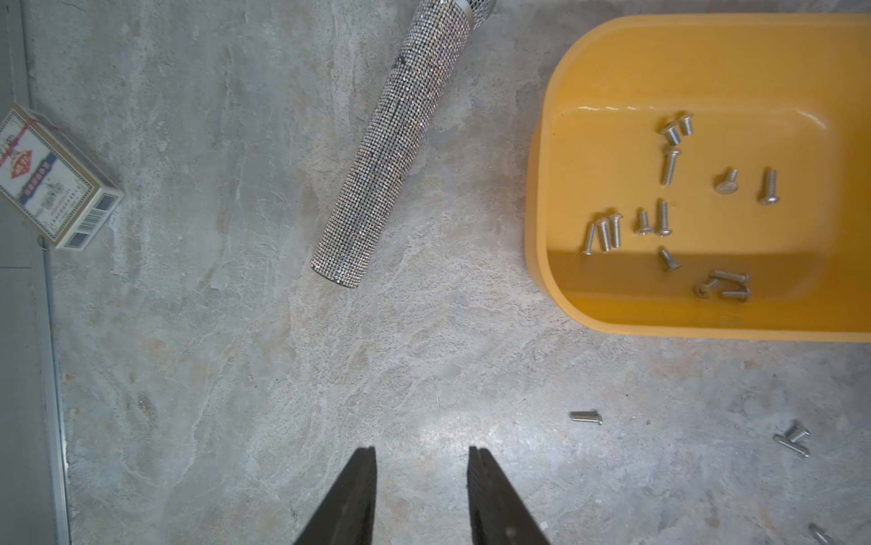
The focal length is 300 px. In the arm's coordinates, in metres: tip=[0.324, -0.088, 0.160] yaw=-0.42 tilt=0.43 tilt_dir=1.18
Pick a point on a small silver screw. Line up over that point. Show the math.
Small silver screw: pixel (672, 152)
Spot straight below the gripper: (428, 343)
Error right in the image ~ 0.180 m
Error up in the image ~ 0.135 m
Image right, in the arm's axes = (cos(yaw), sin(yaw)) = (cos(-0.42), sin(-0.42)) = (0.913, -0.408)
Image up, in the arm's axes = (-sin(yaw), cos(yaw)) = (0.408, 0.913)
Move = error right * image right + error up * image up = 0.180 * (0.913, -0.408) + 0.135 * (0.408, 0.913) = (0.219, 0.050) m
Target = tip + move = (0.324, -0.088) + (0.219, 0.050) = (0.543, -0.038) m
Distance to move = sqrt(0.219**2 + 0.050**2) = 0.225 m
Lined up already (within 0.02 m)? 0.225 >= 0.02, so no
